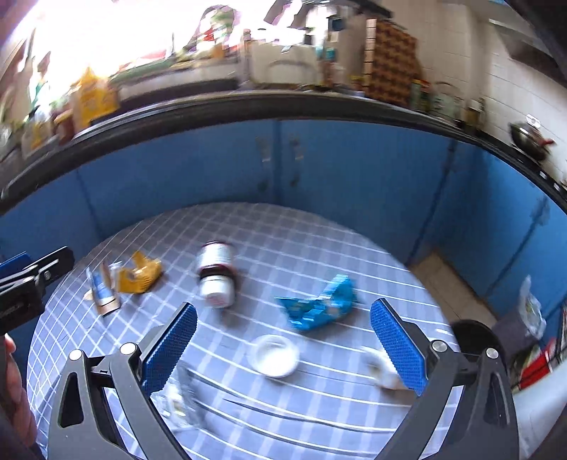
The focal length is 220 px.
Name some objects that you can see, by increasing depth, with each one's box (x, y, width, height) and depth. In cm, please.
1. clear plastic bag: [151, 361, 52, 71]; 13.5 cm
2. white plastic lid: [248, 335, 51, 43]; 18.2 cm
3. white plastic lid: [200, 275, 35, 33]; 19.9 cm
4. blue plastic wrapper: [276, 274, 81, 57]; 20.5 cm
5. yellow plastic bag: [116, 251, 46, 43]; 22.4 cm

